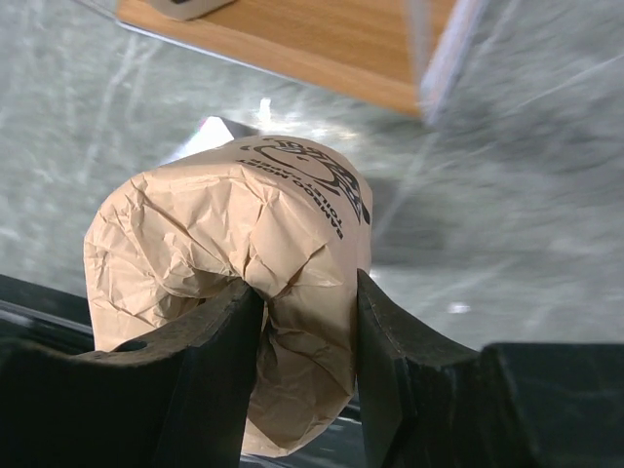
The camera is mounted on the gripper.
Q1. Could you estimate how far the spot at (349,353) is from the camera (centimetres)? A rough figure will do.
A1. ~12 centimetres

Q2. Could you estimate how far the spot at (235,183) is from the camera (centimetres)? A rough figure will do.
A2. ~11 centimetres

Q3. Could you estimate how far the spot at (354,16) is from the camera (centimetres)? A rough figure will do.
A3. ~27 centimetres

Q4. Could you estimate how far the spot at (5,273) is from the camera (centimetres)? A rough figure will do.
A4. ~43 centimetres

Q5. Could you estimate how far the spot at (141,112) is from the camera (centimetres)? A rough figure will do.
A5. ~35 centimetres

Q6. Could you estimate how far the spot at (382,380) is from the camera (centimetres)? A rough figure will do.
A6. ~7 centimetres

